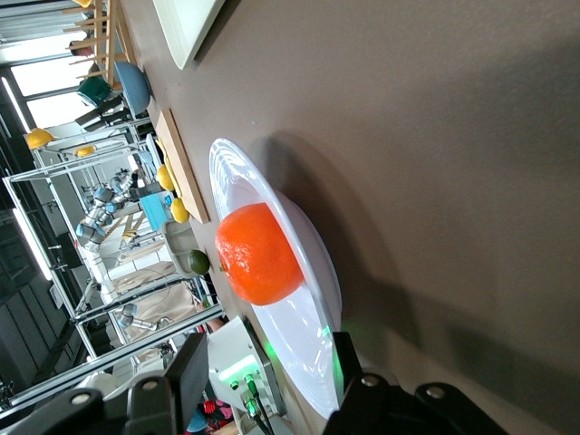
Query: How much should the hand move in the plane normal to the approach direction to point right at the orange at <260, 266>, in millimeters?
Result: Left by 8 millimeters, up by 23 millimeters.
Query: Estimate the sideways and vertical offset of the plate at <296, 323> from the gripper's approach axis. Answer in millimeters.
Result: Right by 16 millimeters, down by 49 millimeters.
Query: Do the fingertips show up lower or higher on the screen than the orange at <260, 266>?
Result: Lower.
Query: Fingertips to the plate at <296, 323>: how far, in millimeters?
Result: 148 millimeters.
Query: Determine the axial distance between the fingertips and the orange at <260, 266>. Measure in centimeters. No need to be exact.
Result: 6 centimeters.
